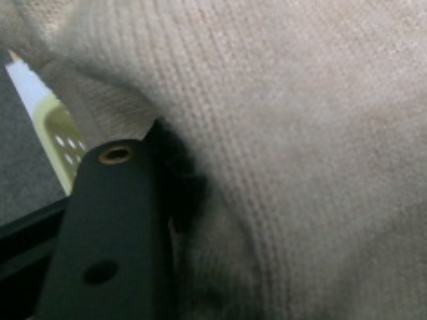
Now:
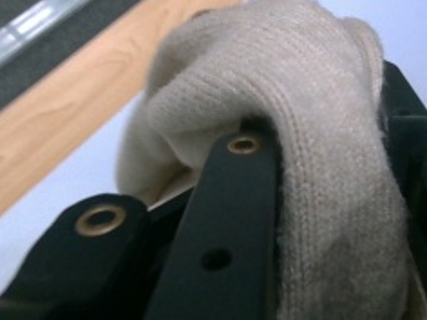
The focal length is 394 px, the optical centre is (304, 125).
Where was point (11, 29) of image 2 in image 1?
out of view
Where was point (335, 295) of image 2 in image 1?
moved
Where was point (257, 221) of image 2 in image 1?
on the gripper
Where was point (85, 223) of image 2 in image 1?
on the gripper
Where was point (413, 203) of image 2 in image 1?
on the gripper
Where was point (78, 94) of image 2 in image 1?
out of view
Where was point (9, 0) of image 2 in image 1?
out of view
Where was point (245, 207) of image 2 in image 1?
on the gripper
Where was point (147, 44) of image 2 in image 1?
out of view
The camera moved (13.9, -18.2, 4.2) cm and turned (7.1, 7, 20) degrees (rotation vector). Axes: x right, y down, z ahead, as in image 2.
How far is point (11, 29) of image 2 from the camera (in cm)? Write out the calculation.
Same point in image 1: out of view, so can't triangulate
Depth ≈ 120.7 cm
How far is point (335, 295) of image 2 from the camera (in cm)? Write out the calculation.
Same point in image 1: it moved, so can't triangulate
Depth ≈ 8.2 cm
